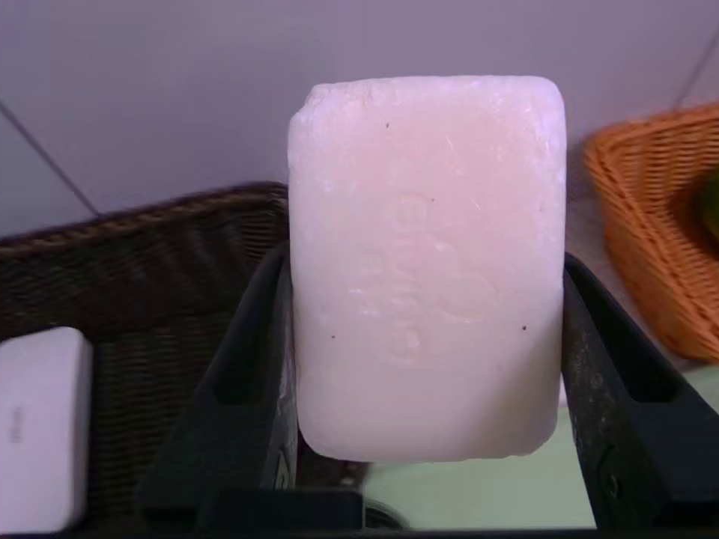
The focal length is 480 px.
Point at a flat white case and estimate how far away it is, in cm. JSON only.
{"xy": [23, 435], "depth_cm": 28.7}
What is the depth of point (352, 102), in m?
0.108
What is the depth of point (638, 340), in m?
0.099
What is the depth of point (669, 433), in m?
0.080
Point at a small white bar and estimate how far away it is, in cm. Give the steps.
Pixel: (428, 270)
Edge pixels: (425, 76), (431, 461)
Apparent size = sqrt((431 - 425)^2 + (461 - 76)^2) = 385 px
Actual size ≈ 8.9 cm
Distance from the camera = focal length * actual size / apparent size = 480 * 8.9 / 385 = 11.1 cm
